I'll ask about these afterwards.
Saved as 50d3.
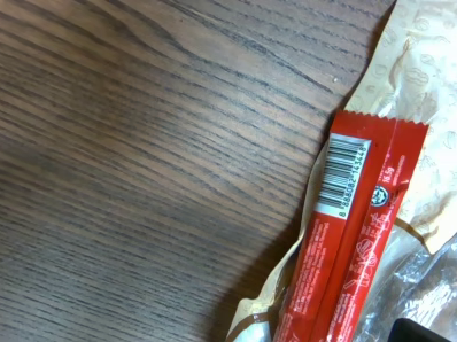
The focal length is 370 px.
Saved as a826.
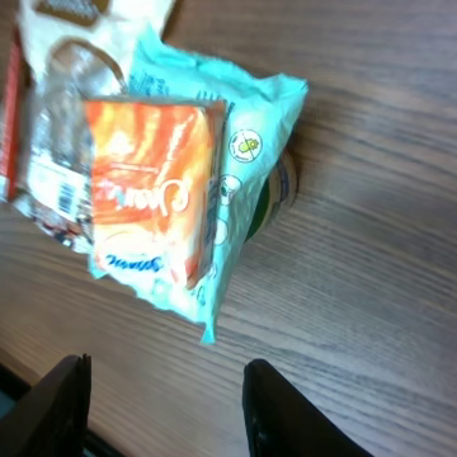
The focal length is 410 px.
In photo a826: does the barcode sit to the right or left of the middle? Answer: Left.
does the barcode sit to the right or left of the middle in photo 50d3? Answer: Right.
